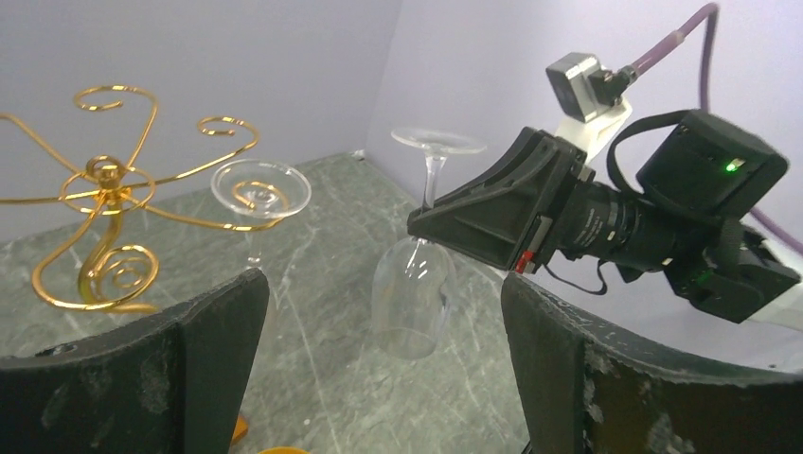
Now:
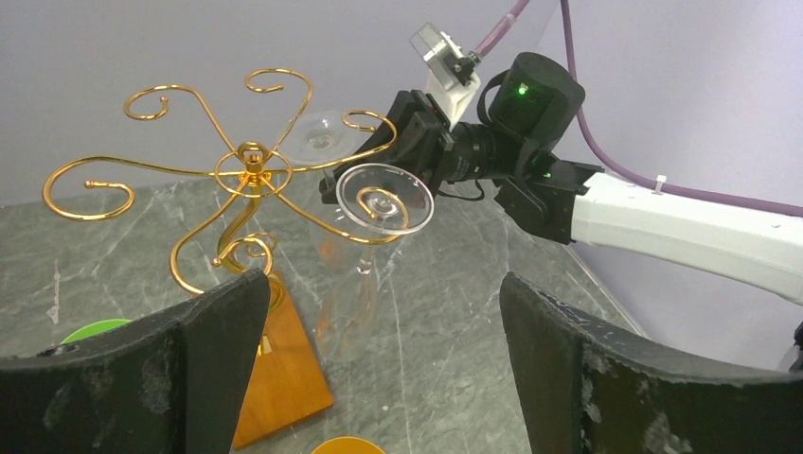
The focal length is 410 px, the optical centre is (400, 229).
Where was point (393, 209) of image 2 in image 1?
[272, 198]
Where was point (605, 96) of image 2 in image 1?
[454, 92]
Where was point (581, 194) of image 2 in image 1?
moved
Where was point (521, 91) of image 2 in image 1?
moved
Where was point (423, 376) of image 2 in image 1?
[340, 381]
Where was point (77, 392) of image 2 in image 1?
on the gripper
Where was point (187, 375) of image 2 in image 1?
on the gripper
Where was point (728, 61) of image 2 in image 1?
[541, 51]
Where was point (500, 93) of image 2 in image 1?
moved
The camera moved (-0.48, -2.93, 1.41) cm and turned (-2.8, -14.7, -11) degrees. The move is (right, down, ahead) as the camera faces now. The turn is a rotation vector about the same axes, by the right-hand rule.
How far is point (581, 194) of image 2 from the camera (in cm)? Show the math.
Same point in image 1: it moved, so can't triangulate
Estimated depth ≈ 35.7 cm
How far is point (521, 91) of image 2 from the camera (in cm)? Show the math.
Same point in image 1: it moved, so can't triangulate
Estimated depth ≈ 35.5 cm
